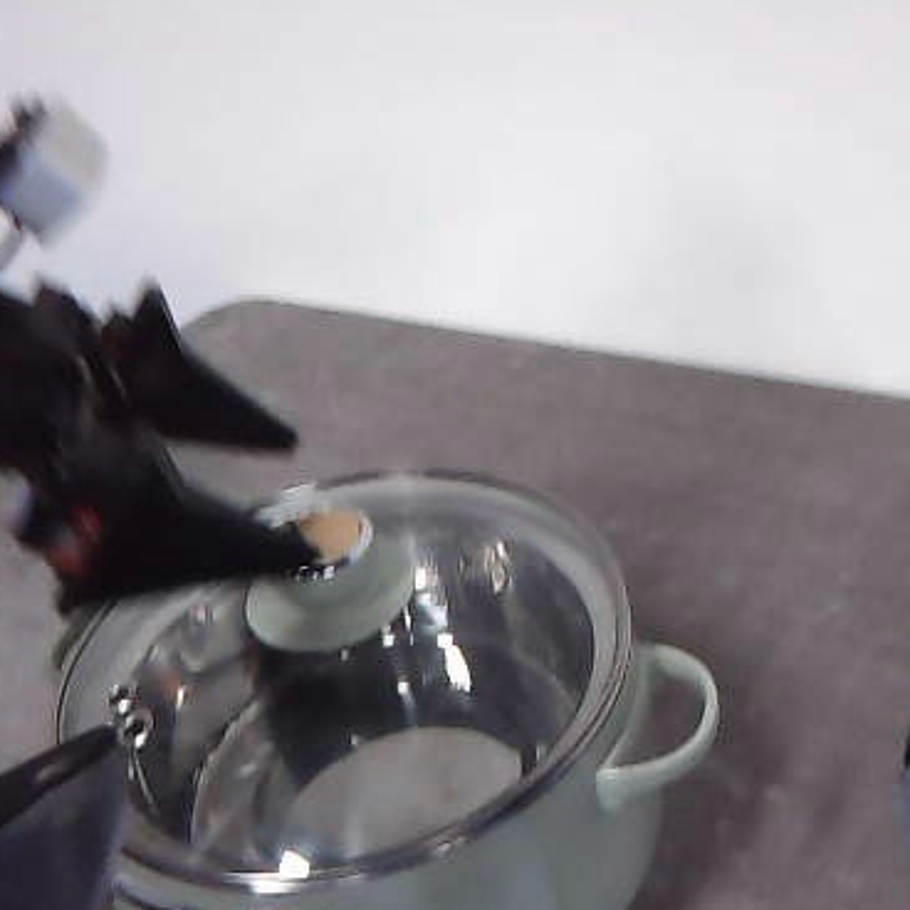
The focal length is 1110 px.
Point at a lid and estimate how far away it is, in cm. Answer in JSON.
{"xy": [340, 718], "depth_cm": 56.6}
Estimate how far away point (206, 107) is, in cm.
96.1
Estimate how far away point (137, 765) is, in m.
0.454
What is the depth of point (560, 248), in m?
0.871
